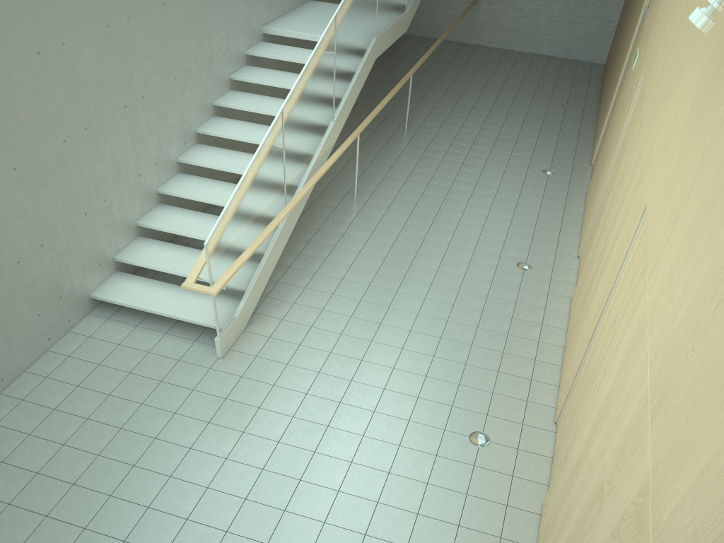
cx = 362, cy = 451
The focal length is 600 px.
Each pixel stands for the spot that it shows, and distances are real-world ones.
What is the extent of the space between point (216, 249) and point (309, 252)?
87.4 inches

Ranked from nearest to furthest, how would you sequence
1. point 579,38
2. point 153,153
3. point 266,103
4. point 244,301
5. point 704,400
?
1. point 704,400
2. point 244,301
3. point 153,153
4. point 266,103
5. point 579,38

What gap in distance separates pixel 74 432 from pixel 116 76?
11.1ft

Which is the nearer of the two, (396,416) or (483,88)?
(396,416)

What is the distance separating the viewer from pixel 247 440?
5046mm

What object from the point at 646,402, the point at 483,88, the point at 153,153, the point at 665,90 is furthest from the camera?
the point at 483,88

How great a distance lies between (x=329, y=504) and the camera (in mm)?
4639

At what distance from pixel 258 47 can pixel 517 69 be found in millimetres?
7230

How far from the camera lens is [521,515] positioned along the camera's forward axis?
468 centimetres

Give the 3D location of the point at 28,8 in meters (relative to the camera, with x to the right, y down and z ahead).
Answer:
(-2.52, -3.34, 4.53)

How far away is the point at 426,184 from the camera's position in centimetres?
859

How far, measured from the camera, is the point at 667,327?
102 inches

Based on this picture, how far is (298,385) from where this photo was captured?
18.2 ft

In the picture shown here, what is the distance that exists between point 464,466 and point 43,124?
4.47m

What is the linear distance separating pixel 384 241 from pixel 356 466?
146 inches

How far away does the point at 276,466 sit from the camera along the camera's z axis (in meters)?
4.87

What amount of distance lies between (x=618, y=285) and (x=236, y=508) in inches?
126

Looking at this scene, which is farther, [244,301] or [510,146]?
[510,146]

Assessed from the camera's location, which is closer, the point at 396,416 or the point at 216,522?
the point at 216,522

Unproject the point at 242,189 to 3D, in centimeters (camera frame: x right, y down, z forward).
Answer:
(-105, -230, 528)

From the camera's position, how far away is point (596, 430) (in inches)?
137

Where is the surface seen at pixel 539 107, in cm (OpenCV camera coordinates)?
(328, -634, 1109)

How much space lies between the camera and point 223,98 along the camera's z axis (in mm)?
7335
